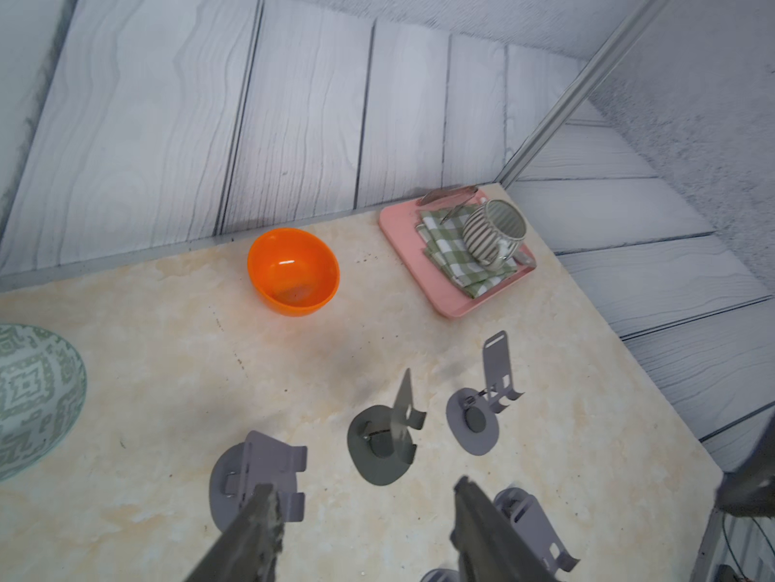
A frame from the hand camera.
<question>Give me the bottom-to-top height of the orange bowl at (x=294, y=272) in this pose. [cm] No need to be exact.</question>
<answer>5 centimetres</answer>
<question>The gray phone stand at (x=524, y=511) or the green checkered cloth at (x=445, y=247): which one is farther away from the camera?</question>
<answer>the green checkered cloth</answer>
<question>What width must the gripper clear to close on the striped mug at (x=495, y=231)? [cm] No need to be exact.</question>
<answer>11 centimetres</answer>
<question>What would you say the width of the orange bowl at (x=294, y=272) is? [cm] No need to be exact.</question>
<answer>10 centimetres</answer>
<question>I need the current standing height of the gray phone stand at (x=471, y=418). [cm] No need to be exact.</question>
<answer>10 centimetres</answer>
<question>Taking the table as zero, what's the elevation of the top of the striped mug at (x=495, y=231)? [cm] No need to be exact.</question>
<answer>9 centimetres</answer>
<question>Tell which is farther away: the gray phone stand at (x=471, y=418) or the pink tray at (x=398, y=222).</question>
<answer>the pink tray</answer>
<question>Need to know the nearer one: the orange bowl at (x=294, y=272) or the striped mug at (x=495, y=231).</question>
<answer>the orange bowl</answer>
